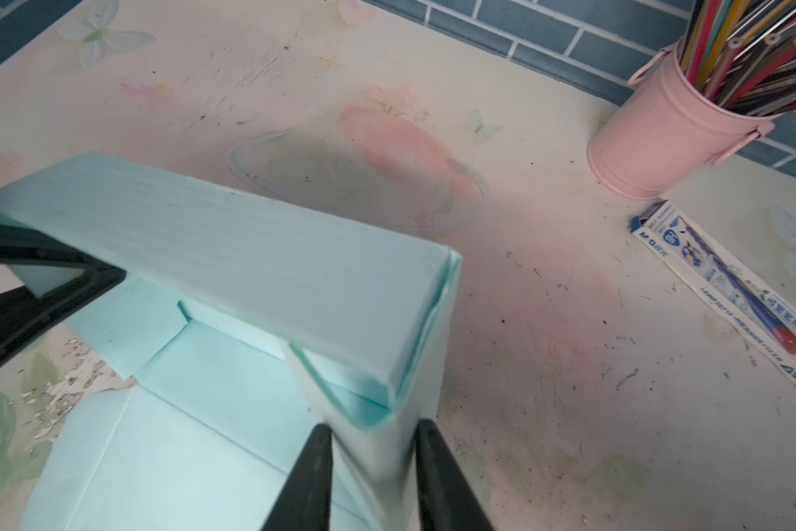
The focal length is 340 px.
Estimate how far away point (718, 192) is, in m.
0.375
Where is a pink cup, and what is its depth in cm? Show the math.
Location: (668, 129)
Endpoints: (633, 198), (705, 98)
Size in the image = sqrt((705 - 633)^2 + (198 - 98)^2) = 123 px
Real size ≈ 11.1 cm
Distance = focal length * real size / size in the image = 340 * 11.1 / 123 = 30.7 cm
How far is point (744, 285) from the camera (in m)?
0.319
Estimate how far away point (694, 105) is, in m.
0.271
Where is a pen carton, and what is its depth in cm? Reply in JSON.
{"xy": [735, 292], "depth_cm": 31.4}
